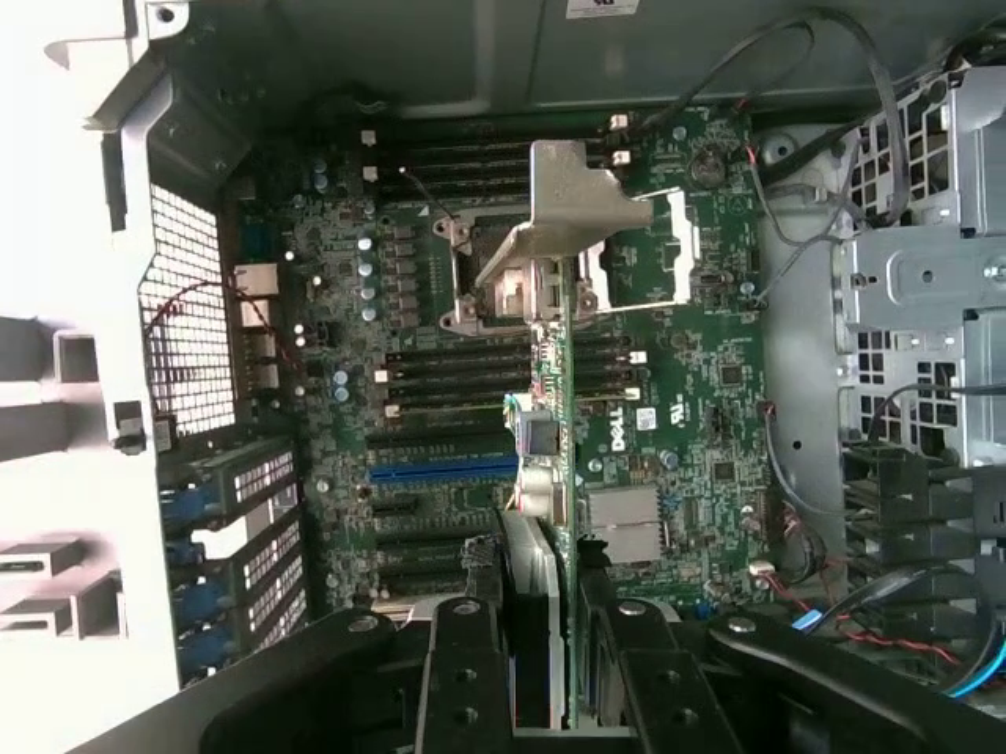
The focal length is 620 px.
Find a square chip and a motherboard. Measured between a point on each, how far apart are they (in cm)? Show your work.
Square chip: pixel (731, 376), depth ≈ 37.5 cm
Motherboard: pixel (393, 211), depth ≈ 36.5 cm
Offset across the image ≈ 22.5 cm
Depth offset = 37.5 - 36.5 = 1.0 cm
Total distance = √(offset across the image² + depth offset²) = √(22.5² + 1.0²) = 22.5 cm
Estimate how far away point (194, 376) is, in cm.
29.0
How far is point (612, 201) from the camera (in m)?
0.114
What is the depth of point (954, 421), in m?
0.306
